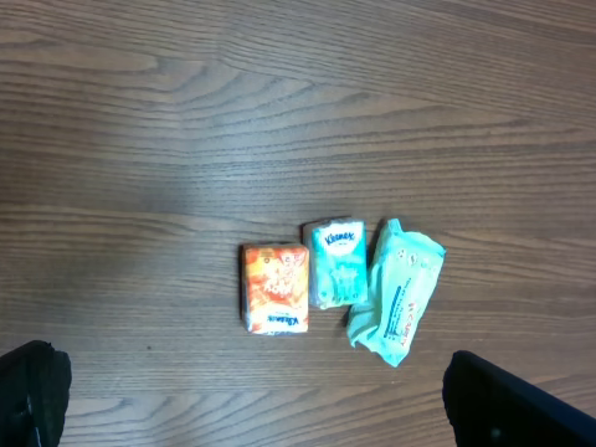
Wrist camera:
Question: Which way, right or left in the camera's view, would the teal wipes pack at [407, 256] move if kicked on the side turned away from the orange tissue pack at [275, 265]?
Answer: Left.

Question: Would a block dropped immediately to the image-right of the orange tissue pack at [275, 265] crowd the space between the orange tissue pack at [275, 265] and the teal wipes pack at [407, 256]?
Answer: Yes.

